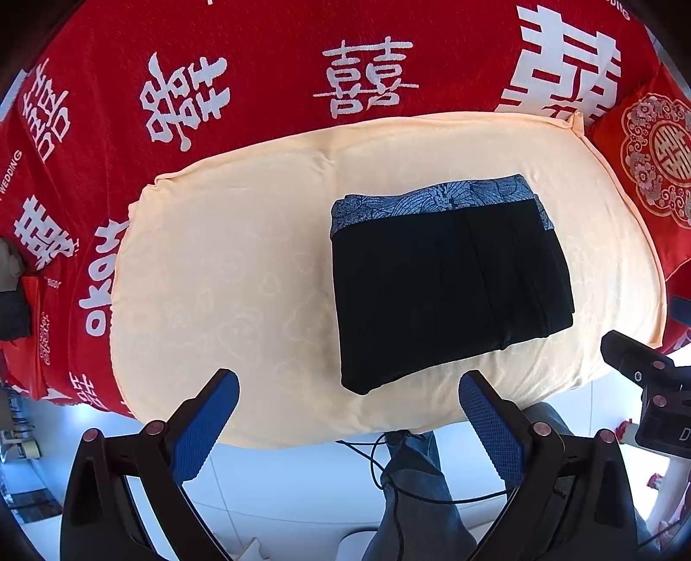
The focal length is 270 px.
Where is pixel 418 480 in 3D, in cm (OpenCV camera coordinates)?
(12.4, 32.9, 37.4)

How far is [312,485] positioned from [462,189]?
970 millimetres

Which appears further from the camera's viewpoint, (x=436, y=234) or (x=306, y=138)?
(x=306, y=138)

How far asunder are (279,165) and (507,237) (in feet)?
1.274

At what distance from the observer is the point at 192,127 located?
35.9 centimetres

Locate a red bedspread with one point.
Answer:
(259,52)

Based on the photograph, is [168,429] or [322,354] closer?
[168,429]

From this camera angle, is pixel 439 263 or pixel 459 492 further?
pixel 459 492

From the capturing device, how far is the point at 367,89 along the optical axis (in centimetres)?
34.1

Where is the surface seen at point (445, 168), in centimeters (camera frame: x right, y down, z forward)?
(16.1, -20.9, 38.4)

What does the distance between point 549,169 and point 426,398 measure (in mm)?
462

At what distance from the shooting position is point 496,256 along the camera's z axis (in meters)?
0.257

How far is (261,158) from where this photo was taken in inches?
17.10

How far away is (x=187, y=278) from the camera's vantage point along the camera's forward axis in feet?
1.292

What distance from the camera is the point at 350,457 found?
0.761 metres

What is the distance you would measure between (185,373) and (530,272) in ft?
1.648

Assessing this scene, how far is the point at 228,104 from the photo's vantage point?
342mm

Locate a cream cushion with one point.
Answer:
(225,268)

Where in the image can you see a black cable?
(387, 479)

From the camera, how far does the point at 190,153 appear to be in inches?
16.04
